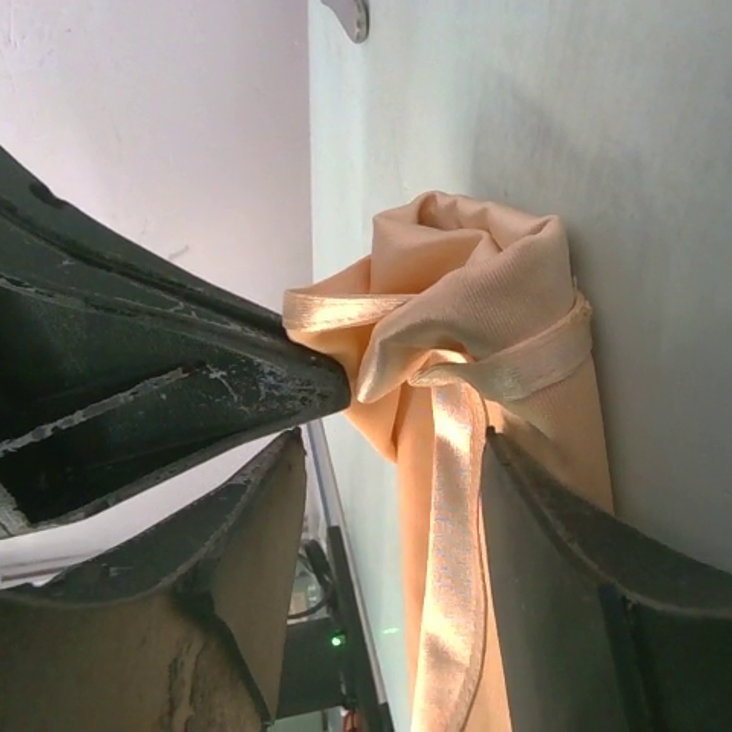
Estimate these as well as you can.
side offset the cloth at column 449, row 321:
0.4 in right
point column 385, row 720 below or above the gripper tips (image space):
below
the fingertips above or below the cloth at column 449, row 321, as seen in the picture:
below
